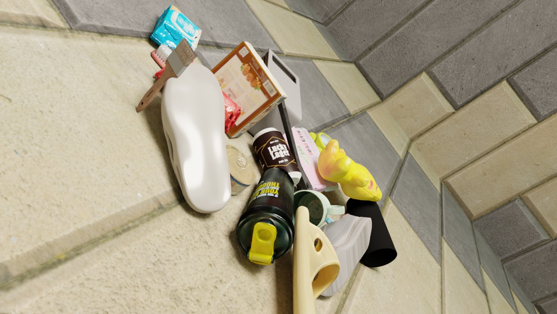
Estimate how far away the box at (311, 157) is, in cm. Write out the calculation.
Opposite edges: (293, 127), (327, 191)
Actual size parallel to the image plane ≈ 18.7 cm
Apparent size = √((327 − 293)² + (191 − 127)²) = 72 px
Focal length ≈ 400 px
Distance from the camera = focal length × actual size ÷ apparent size = 400 × 18.7 ÷ 72 = 103.9 cm
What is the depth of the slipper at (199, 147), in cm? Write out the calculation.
Opposite edges: (191, 63), (203, 213)
Actual size parallel to the image plane ≈ 25.7 cm
Apparent size = √((203 − 191)² + (213 − 63)²) = 150 px
Distance from the camera = focal length × actual size ÷ apparent size = 400 × 25.7 ÷ 150 = 68.5 cm
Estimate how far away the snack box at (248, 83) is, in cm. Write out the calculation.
Opposite edges: (219, 62), (261, 119)
Actual size parallel to the image plane ≈ 14.9 cm
Apparent size = √((261 − 219)² + (119 − 62)²) = 71 px
Distance from the camera = focal length × actual size ÷ apparent size = 400 × 14.9 ÷ 71 = 83.9 cm
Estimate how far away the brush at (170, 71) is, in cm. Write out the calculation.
Opposite edges: (190, 46), (136, 111)
Actual size parallel to the image plane ≈ 13.5 cm
Apparent size = √((190 − 136)² + (111 − 46)²) = 85 px
Distance from the camera = focal length × actual size ÷ apparent size = 400 × 13.5 ÷ 85 = 63.5 cm
